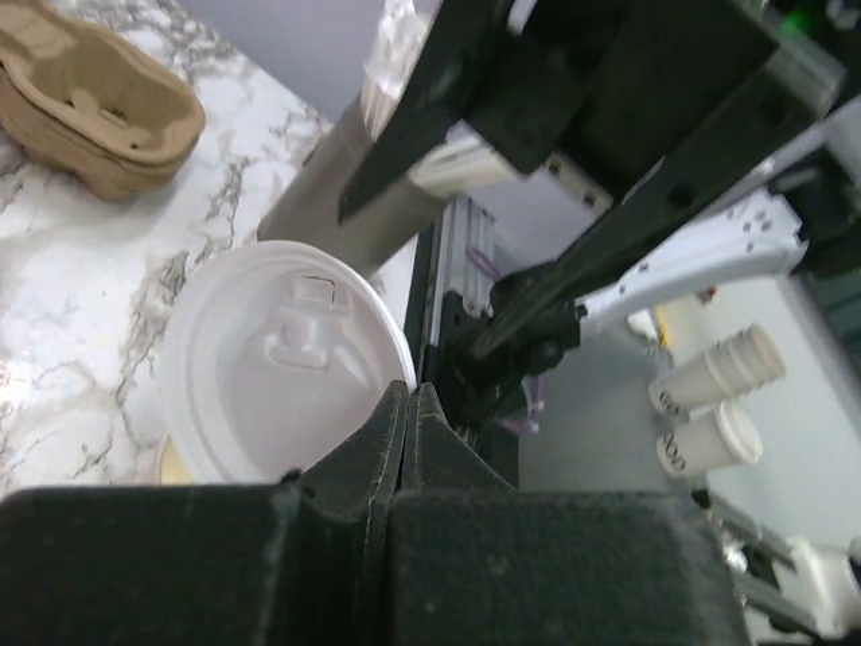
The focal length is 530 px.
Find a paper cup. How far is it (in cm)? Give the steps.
Location: (721, 438)
Endpoints: (667, 472), (752, 425)
Size in the image = √((752 − 667)² + (472 − 425)²) = 97 px
Physical size ≈ 13.2 cm
Depth = focal length × physical size ÷ size in the image = 530 × 13.2 ÷ 97 = 72.1 cm
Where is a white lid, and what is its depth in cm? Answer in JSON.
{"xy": [283, 353], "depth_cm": 16.5}
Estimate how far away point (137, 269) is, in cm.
37.0
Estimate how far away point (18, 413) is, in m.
0.282
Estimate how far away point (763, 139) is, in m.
0.146
